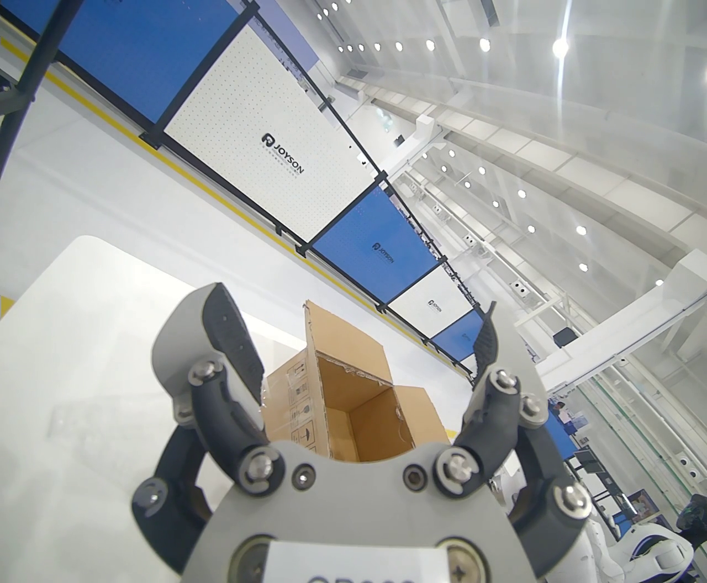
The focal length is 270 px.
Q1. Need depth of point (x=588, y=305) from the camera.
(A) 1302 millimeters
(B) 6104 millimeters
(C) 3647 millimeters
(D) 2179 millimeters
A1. (B) 6104 millimeters

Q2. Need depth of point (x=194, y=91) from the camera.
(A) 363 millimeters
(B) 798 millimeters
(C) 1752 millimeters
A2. (C) 1752 millimeters

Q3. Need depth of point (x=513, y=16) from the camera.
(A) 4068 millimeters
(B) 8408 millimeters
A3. (A) 4068 millimeters

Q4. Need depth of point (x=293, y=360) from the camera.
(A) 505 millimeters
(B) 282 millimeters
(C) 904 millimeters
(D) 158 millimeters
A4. (A) 505 millimeters

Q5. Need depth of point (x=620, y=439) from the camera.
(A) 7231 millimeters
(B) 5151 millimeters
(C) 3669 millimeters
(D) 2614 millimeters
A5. (B) 5151 millimeters

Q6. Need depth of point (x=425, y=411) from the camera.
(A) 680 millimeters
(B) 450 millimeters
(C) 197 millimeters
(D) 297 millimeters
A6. (A) 680 millimeters

